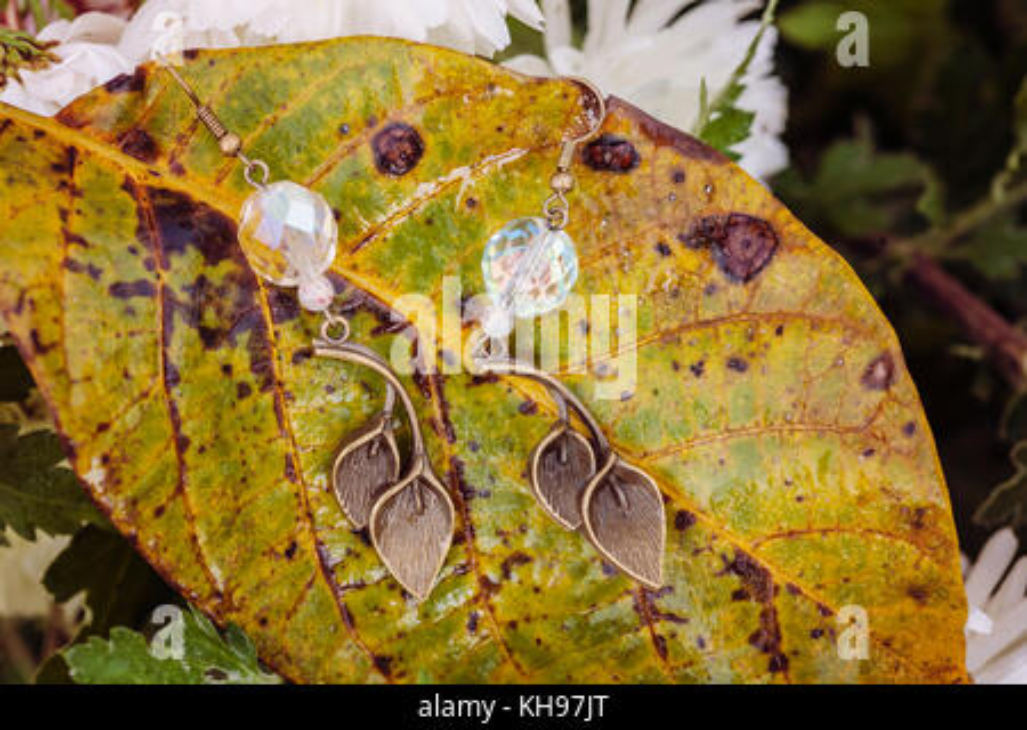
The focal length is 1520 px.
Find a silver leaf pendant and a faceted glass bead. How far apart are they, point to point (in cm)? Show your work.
Silver leaf pendant: at (382, 487), depth: about 15.9 cm
Faceted glass bead: at (288, 233), depth: about 14.8 cm
Gap across the image: about 2.7 cm
Depth gap = 15.9 - 14.8 = 1.1 cm
Distance = sqrt(gap across the image^2 + depth gap^2) = sqrt(2.7^2 + 1.1^2) = 2.9 cm
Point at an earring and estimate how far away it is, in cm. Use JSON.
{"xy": [370, 448], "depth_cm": 15.9}
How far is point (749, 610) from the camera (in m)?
0.159
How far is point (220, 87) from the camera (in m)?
0.153
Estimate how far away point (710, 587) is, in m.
0.159
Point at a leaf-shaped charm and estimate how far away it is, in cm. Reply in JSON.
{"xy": [414, 530], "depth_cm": 15.9}
